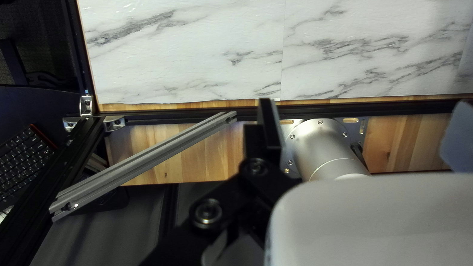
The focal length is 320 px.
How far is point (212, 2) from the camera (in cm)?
47.6
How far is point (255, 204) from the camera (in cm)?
9.7
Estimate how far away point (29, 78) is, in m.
1.355
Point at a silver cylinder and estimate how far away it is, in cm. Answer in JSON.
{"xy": [325, 158], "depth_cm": 47.1}
